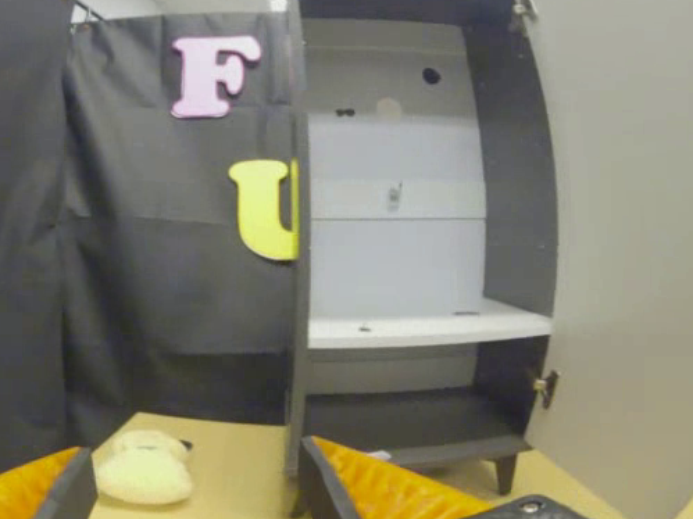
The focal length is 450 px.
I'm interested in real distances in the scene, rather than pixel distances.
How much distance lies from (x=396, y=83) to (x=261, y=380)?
1008 millimetres

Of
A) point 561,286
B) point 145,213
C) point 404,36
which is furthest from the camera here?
point 145,213

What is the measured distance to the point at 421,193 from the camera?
0.922 meters

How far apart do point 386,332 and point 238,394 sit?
84.5 centimetres

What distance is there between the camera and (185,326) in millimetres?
1253

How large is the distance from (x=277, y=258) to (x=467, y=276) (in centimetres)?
59.7

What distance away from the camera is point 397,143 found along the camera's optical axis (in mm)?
906

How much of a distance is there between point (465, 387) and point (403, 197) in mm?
494

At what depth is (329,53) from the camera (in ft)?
2.832

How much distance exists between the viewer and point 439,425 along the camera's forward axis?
761mm

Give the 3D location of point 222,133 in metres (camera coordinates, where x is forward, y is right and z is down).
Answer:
(1.286, -0.370, -0.444)

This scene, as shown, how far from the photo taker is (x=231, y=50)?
4.252 feet

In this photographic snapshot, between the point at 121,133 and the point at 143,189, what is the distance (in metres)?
0.217

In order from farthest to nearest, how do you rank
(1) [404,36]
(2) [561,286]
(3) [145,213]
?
1. (3) [145,213]
2. (1) [404,36]
3. (2) [561,286]

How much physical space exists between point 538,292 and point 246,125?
1021mm

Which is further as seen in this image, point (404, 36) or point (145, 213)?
point (145, 213)

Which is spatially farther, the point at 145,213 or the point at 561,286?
the point at 145,213

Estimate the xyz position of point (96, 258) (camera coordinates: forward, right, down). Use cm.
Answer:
(117.2, -73.7, 0.8)

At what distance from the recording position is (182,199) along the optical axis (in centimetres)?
124.5

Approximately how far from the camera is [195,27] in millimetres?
1270

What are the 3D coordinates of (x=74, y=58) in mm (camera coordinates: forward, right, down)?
(1086, -829, -739)

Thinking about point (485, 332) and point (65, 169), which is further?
point (65, 169)

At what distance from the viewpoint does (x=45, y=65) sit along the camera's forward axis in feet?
3.372
